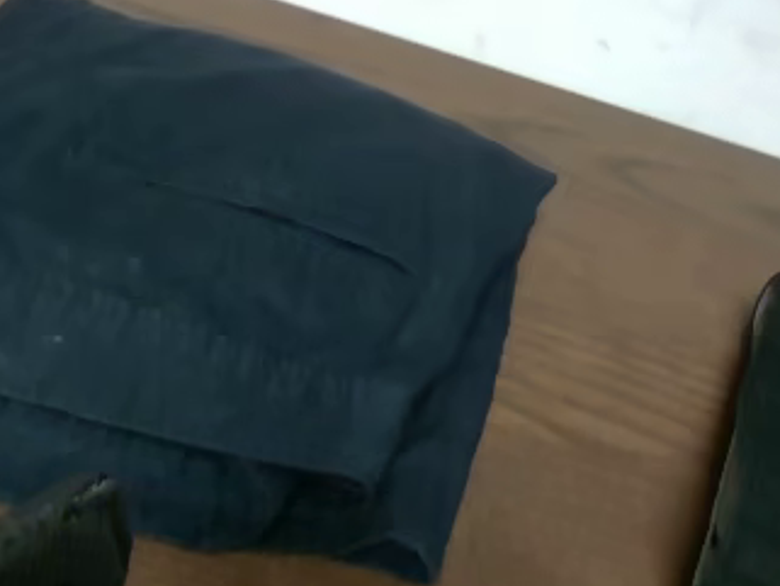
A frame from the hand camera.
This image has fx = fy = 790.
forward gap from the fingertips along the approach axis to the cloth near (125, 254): 16.9 centimetres
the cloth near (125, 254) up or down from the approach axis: down
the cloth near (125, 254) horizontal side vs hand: left
